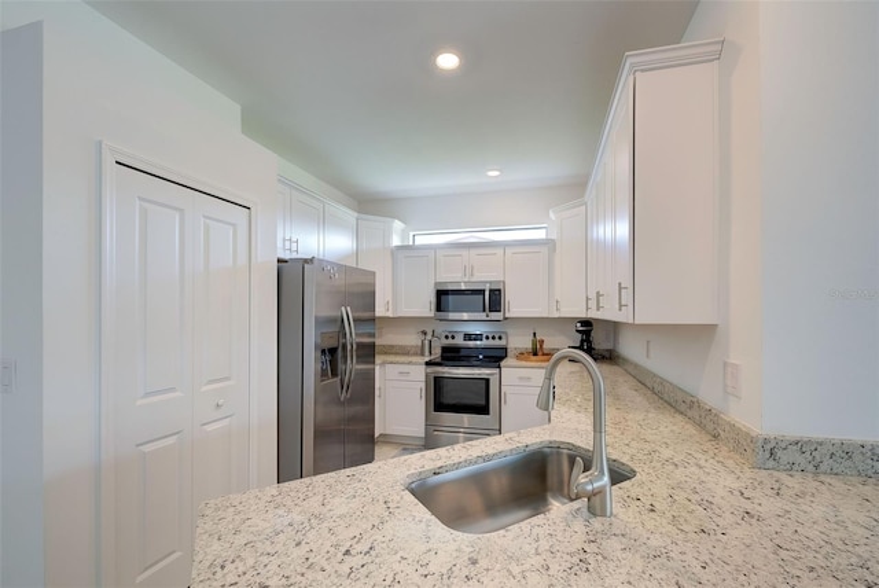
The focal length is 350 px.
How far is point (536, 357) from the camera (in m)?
3.702
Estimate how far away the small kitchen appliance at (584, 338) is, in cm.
356.5
